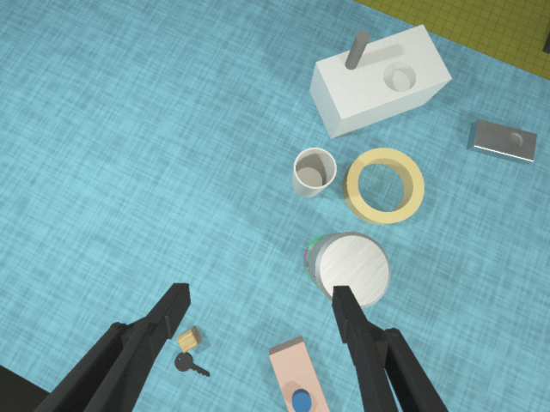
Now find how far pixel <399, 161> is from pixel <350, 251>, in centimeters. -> 18 cm.
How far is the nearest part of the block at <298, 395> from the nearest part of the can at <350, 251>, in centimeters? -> 7 cm.
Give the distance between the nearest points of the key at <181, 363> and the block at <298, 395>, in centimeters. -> 8 cm.
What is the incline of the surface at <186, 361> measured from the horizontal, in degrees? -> 1 degree.
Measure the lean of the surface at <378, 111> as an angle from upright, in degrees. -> 0 degrees.
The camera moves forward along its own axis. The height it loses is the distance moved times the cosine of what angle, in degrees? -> 8 degrees.
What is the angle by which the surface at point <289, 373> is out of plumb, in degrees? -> 90 degrees.
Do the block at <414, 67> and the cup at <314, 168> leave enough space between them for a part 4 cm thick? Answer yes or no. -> Yes.
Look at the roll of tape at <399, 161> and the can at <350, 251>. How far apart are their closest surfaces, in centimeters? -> 4 cm.
